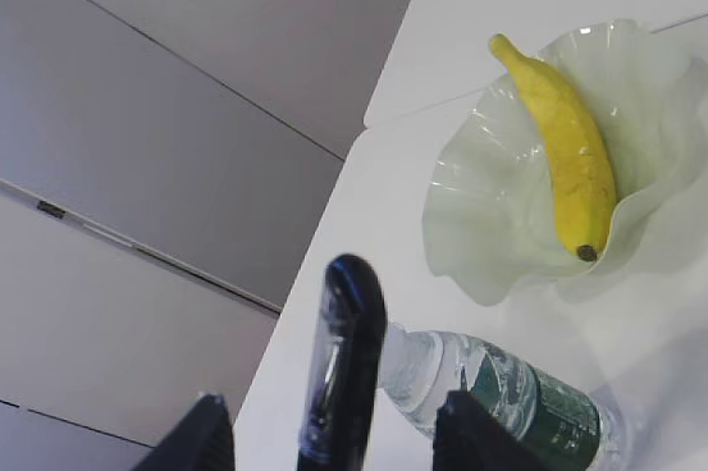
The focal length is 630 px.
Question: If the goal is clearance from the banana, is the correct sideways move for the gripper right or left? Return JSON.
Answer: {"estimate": "left"}

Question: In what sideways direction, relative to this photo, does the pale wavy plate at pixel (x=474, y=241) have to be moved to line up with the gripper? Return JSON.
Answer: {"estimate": "left"}

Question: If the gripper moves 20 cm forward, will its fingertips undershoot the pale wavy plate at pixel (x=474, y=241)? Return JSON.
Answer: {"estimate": true}

